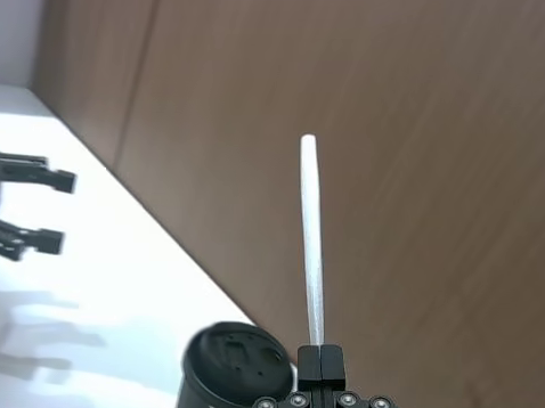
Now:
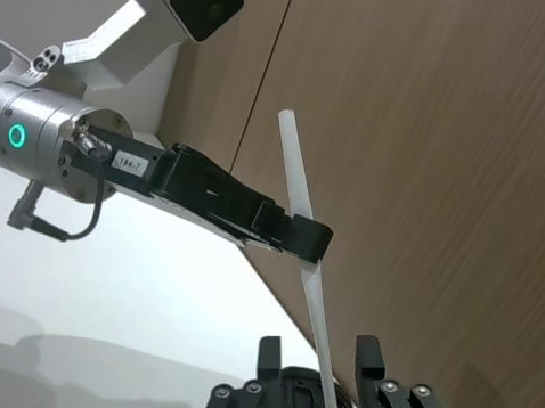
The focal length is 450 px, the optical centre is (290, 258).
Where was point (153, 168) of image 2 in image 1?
moved
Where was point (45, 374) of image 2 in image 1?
out of view
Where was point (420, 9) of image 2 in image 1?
out of view
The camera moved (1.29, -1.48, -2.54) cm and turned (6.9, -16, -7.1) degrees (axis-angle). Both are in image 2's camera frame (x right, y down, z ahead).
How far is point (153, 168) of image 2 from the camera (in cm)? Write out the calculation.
In image 1: it moved, so can't triangulate
Depth: about 21.9 cm
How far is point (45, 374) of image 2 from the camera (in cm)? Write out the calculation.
In image 1: out of view, so can't triangulate
Depth: about 40.5 cm
